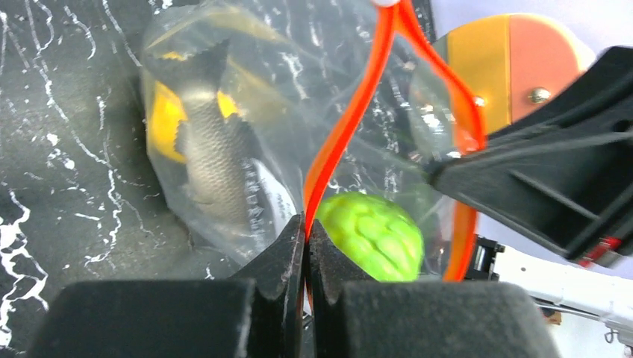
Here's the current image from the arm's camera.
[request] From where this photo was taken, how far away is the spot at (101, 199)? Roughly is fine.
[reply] 27 centimeters.
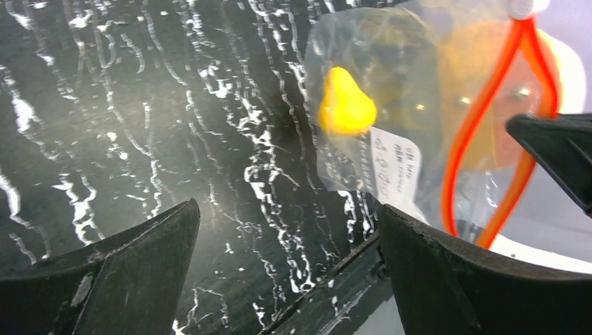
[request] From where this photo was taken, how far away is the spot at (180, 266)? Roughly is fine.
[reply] 13 centimeters.
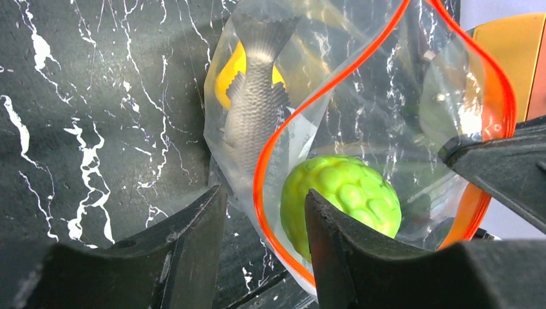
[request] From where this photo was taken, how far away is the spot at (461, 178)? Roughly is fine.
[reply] 14 centimeters.
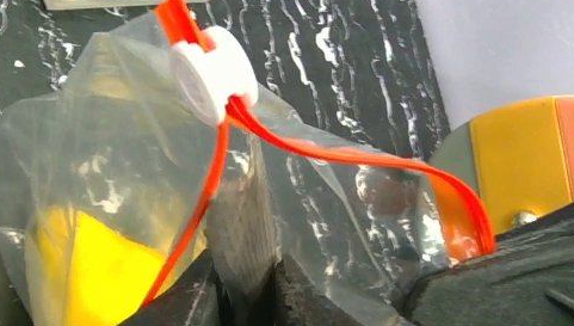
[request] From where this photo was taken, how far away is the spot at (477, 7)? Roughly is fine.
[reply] 73 centimeters.
